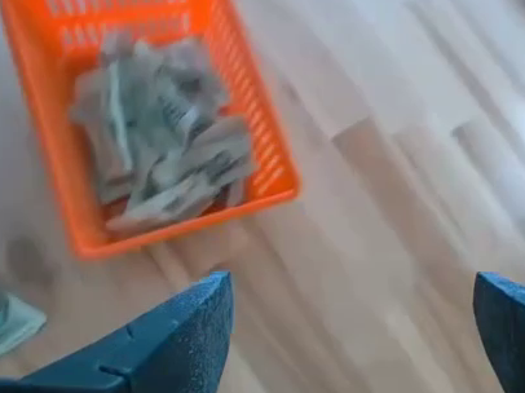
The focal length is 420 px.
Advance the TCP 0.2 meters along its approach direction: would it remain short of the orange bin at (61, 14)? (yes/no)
no

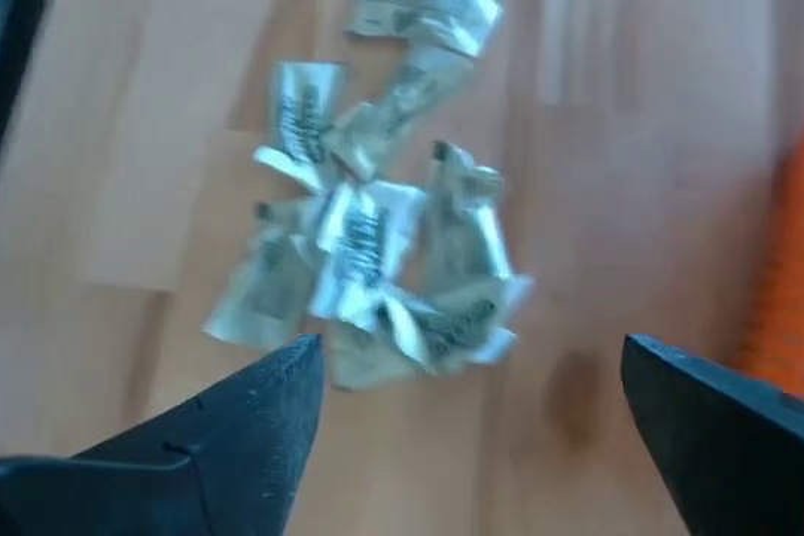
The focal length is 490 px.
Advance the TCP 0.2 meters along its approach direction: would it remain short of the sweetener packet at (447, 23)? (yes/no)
no

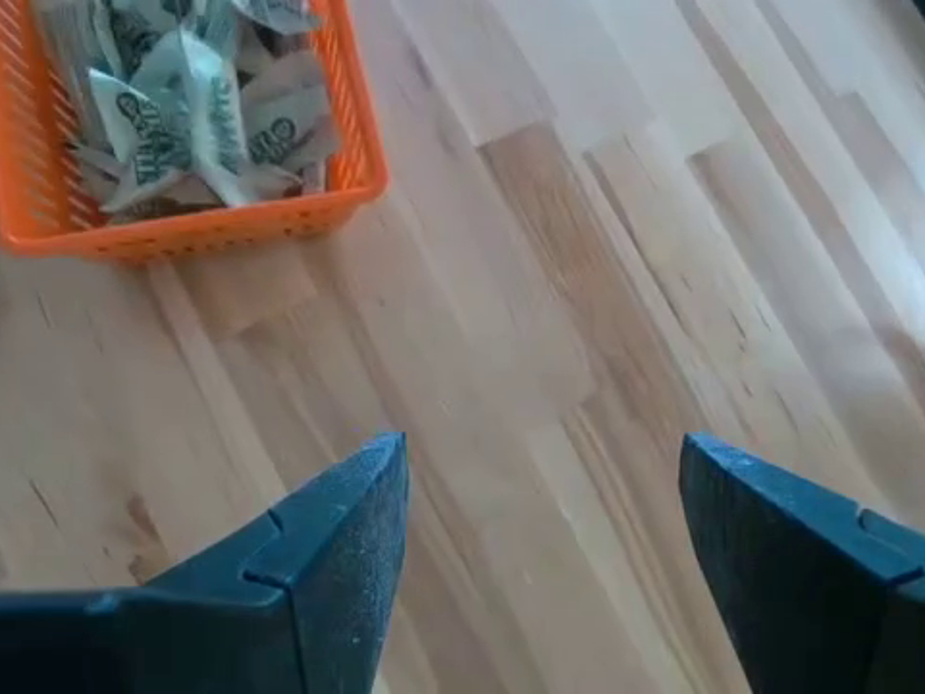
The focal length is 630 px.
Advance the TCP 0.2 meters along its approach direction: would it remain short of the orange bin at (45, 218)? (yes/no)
no

